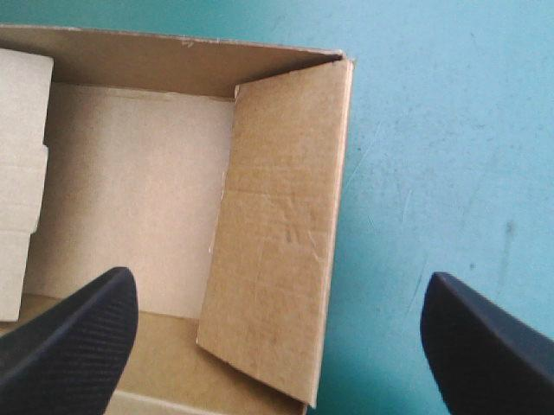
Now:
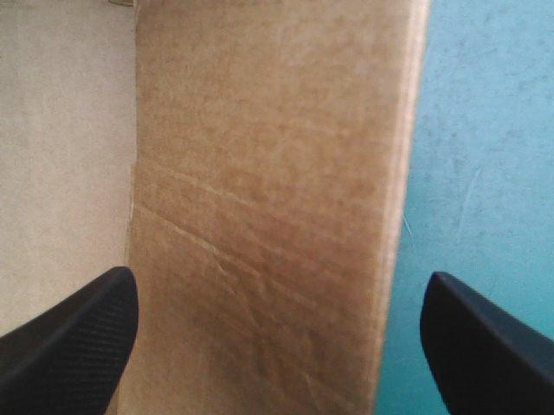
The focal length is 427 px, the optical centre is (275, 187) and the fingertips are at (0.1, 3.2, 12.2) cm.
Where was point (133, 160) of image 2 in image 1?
[227, 168]
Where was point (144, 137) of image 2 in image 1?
[234, 154]
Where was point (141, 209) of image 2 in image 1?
[228, 192]
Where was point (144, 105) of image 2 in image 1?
[237, 139]
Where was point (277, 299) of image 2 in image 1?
[297, 204]
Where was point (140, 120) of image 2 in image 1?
[233, 147]
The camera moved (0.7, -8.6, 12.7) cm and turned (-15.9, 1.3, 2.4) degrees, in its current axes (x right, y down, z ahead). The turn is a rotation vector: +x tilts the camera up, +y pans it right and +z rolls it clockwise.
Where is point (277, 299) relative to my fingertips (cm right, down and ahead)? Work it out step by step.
In image 1: (297, 204)
Lens distortion: small
Corrected for the turn = (297, 204) rotated by (15.9, -1.3, -2.4) degrees = (286, 83)
Shift in y = 83 − 299 = -216 px
Pixels from centre = 83 − 187 = -104 px
Depth = (focal length × move down − pixels from centre × move ahead) / shift = (427 × (-8.6) − (-104) × 12.7) / (-216) = (-3672.2 − (-1320.8)) / (-216) = -2351.4 / (-216) = 10.9 cm
Right of the camera = (x − centre x) × depth / focal length = (277 − 275) × 10.9 / 427 = 0.1 cm
Down from the camera = (y − centre y) × depth / focal length = (299 − 187) × 10.9 / 427 = 2.9 cm
Offset = (right, down, depth) − fingertips = (0.1, 2.9, 10.9) − (0.1, 3.2, 12.2) = (0.0, -0.3, -1.3) cm
Between the fingers? yes
